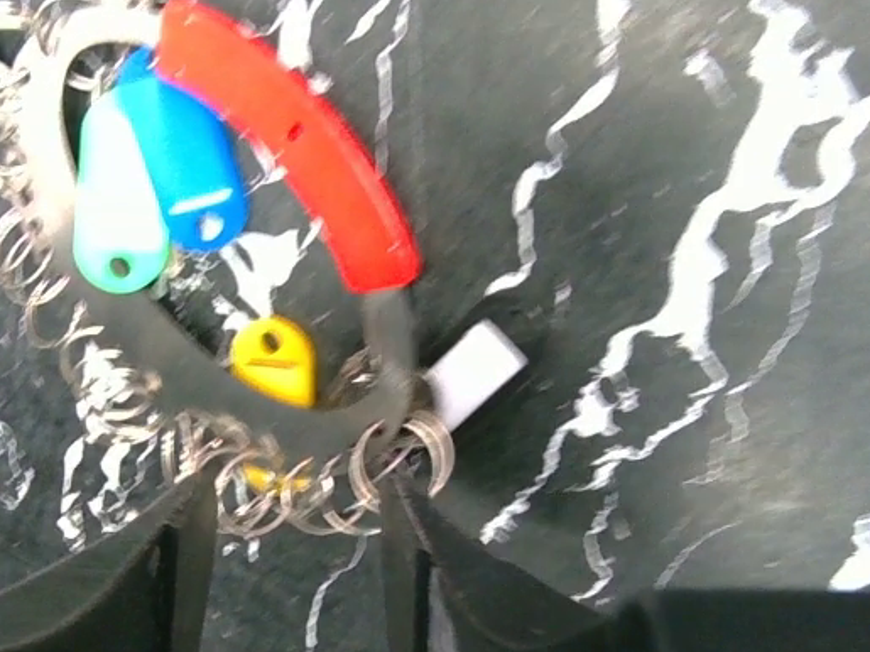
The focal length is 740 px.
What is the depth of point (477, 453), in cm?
18.2
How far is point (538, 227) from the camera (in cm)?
16.0
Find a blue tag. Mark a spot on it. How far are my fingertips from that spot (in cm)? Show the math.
Where the fingertips would meet: pixel (293, 489), depth: about 14.9 cm
Blue tag: pixel (184, 137), depth: about 17.3 cm
Ahead = object depth - fingertip depth = 17.3 - 14.9 = 2.4 cm
Right of the fingertips: about -2.7 cm
Down from the fingertips: about -8.0 cm
Total distance = sqrt(ahead^2 + right^2 + down^2) = sqrt(2.4^2 + (-2.7)^2 + (-8.0)^2) = 8.8 cm
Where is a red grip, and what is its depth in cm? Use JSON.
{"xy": [218, 65], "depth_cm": 16.1}
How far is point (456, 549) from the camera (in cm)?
10.0
